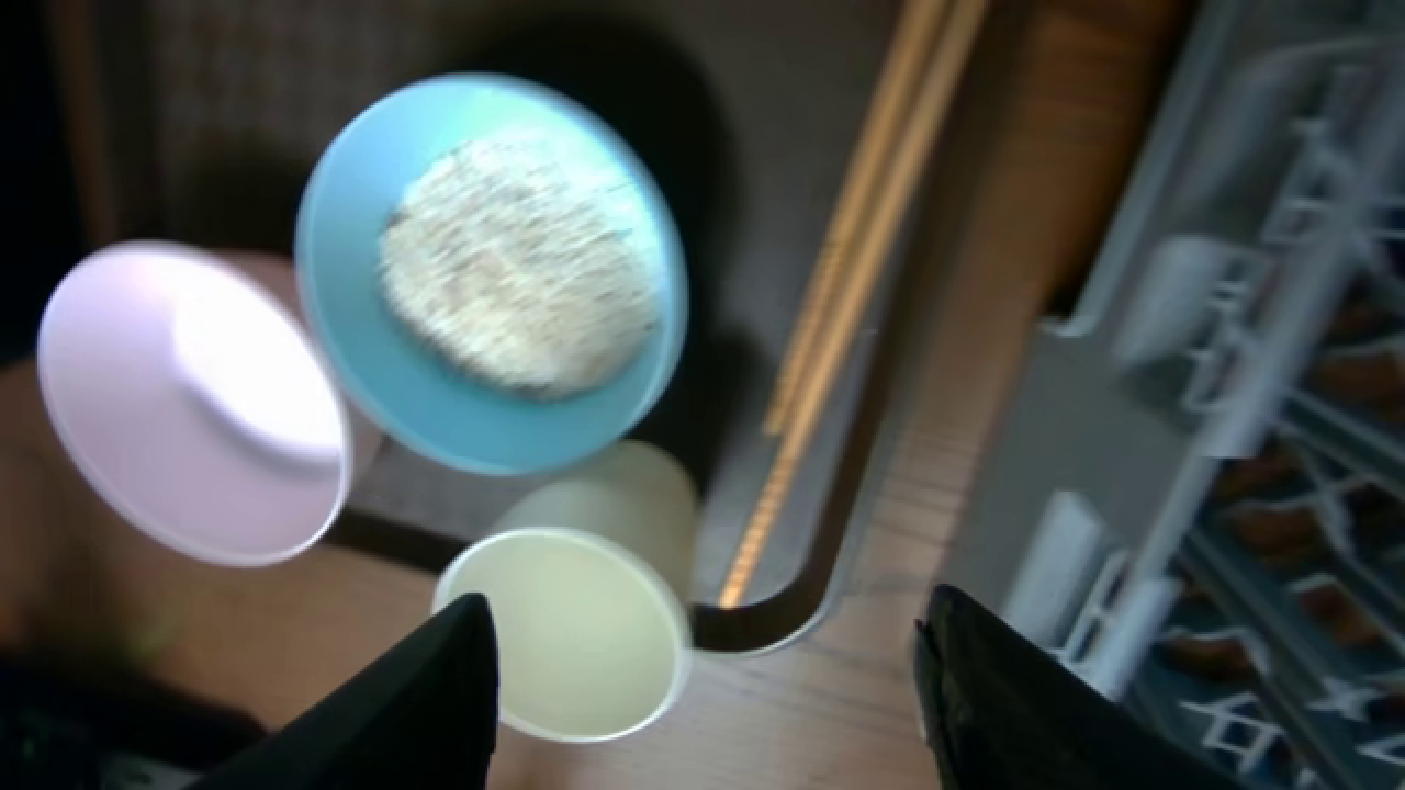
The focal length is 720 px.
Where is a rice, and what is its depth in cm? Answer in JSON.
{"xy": [519, 277], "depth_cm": 24.4}
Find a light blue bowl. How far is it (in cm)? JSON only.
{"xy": [486, 431], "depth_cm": 24.7}
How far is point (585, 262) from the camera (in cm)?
24.2
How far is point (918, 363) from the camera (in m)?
0.245
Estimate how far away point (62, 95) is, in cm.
26.2
